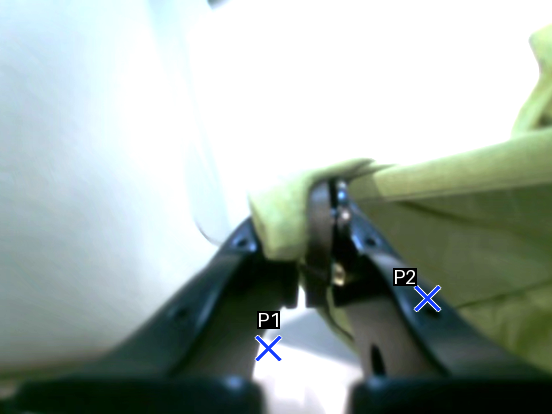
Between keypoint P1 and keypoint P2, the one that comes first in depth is keypoint P2.
